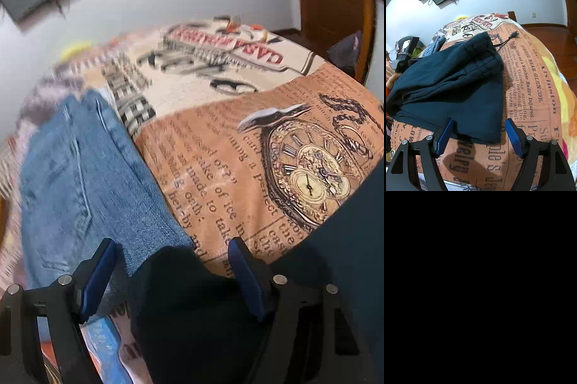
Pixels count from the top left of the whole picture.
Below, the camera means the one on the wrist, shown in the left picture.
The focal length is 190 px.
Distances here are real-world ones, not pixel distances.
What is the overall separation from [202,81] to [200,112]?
81mm

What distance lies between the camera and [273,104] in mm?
193

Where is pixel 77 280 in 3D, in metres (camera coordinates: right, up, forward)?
(-0.048, -0.038, 0.066)

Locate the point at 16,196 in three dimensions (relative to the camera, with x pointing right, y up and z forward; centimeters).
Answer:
(-37.5, -0.9, 29.0)

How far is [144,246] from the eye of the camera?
10.7 centimetres

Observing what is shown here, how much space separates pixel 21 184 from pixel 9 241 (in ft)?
0.566

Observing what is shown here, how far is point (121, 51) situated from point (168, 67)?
188 mm

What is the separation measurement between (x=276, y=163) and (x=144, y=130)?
0.130 metres

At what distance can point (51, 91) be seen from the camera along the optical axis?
1.068 ft

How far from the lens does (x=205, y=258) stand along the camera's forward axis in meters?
0.116

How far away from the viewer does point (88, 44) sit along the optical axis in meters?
0.780

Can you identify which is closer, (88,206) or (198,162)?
(88,206)

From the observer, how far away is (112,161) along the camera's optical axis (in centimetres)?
13.8

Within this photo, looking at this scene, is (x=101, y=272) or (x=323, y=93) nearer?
(x=101, y=272)

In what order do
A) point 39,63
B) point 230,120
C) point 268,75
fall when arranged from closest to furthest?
point 230,120 < point 268,75 < point 39,63

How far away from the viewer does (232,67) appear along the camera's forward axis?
255 mm

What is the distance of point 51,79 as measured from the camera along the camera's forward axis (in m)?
0.337
